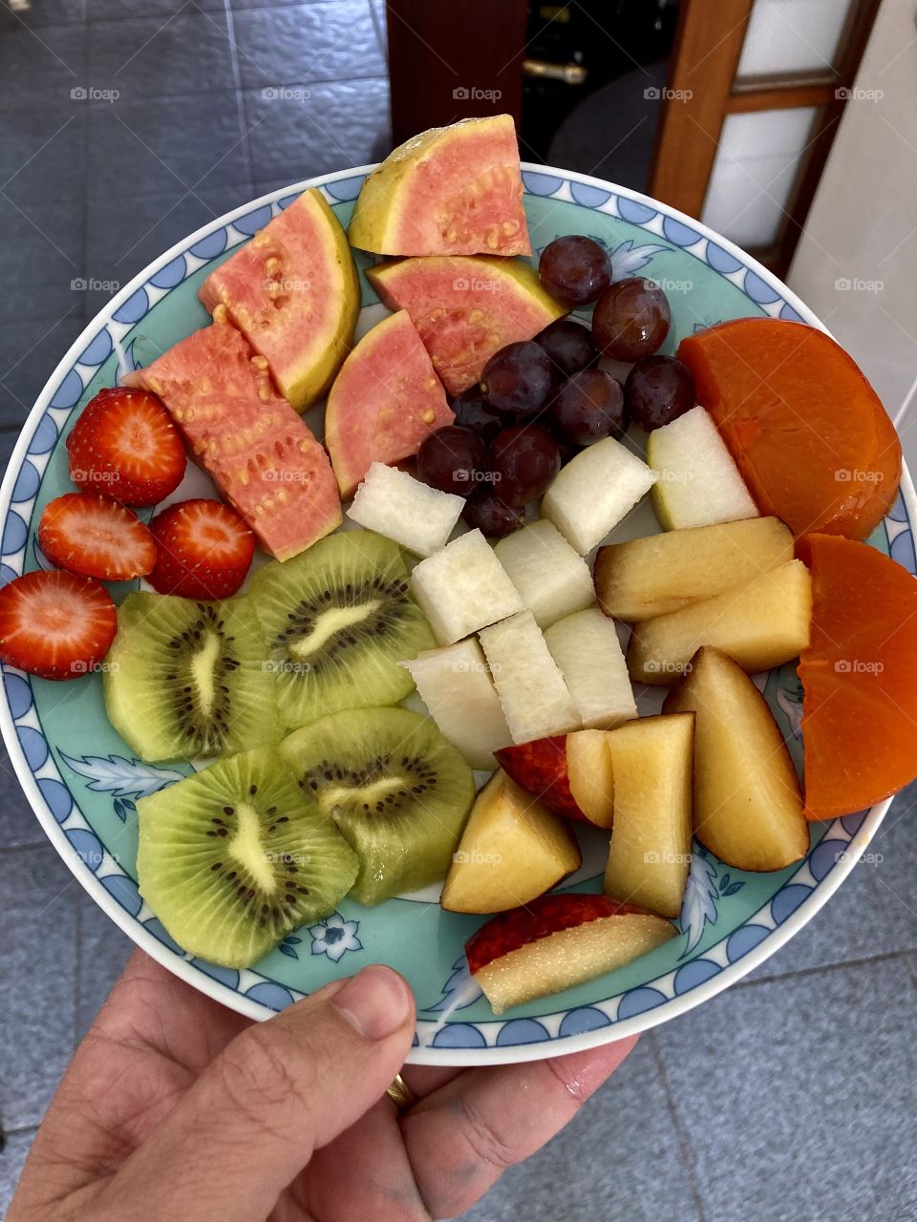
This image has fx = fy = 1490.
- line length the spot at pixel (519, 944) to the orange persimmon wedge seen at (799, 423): 13 centimetres
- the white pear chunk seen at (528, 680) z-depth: 33 centimetres
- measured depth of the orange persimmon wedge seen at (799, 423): 34 centimetres
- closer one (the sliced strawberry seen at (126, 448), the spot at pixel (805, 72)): The sliced strawberry seen at (126, 448)
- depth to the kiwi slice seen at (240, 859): 32 centimetres
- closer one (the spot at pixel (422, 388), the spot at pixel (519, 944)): The spot at pixel (519, 944)
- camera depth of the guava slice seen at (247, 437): 35 centimetres
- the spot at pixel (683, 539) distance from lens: 34 centimetres
